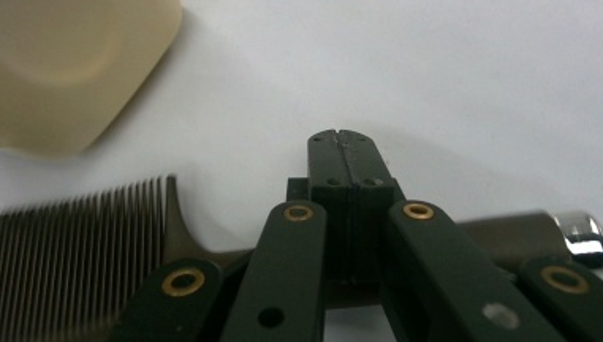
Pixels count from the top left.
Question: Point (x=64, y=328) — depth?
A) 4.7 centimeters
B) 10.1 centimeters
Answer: B) 10.1 centimeters

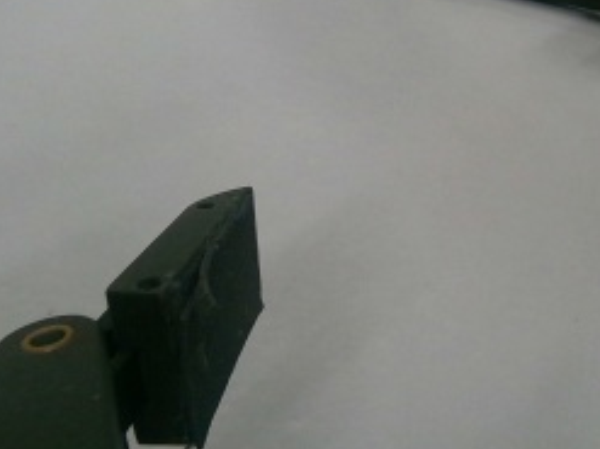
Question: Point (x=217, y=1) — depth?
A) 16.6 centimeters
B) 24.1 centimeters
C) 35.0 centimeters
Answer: B) 24.1 centimeters

